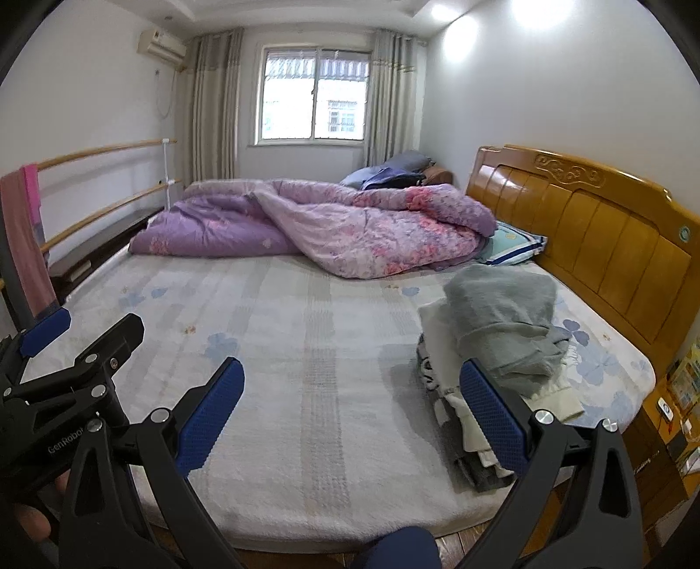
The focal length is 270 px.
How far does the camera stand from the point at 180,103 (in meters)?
2.181

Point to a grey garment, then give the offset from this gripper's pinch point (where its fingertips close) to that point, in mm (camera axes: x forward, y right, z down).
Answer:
(503, 315), offset (246, 239, 10)

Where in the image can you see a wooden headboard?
[591, 232]

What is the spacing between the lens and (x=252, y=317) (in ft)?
2.198

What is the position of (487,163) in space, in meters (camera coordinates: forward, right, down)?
(1.544, 0.934, -0.844)

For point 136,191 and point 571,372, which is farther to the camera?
point 136,191

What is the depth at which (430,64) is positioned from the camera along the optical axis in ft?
7.447

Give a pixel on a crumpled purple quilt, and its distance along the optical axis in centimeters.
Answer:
[315, 223], 96.7 centimeters

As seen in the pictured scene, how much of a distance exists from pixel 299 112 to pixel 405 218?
2.640 metres

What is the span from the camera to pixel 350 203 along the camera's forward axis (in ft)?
3.955

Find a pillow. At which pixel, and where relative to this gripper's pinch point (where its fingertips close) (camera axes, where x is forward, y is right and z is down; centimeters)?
(512, 245), offset (95.2, 74.6, -22.4)

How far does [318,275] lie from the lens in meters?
0.894

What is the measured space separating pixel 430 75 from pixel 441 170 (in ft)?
4.525

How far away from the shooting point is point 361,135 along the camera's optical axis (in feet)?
9.579

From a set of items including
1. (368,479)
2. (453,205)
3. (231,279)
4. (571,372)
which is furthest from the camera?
(453,205)

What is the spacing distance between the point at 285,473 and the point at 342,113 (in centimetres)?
340.3

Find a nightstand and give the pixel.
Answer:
(670, 420)

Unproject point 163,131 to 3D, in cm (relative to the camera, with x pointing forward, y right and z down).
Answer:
(213.5, -211.3, -174.7)

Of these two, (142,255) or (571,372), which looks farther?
(142,255)

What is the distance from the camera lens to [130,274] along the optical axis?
77.7 cm

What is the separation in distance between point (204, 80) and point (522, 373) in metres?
3.626

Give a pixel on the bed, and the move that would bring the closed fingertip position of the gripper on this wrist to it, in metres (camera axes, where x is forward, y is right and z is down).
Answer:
(306,333), offset (0.505, -0.105, 0.075)

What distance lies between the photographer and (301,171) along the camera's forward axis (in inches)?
117.17
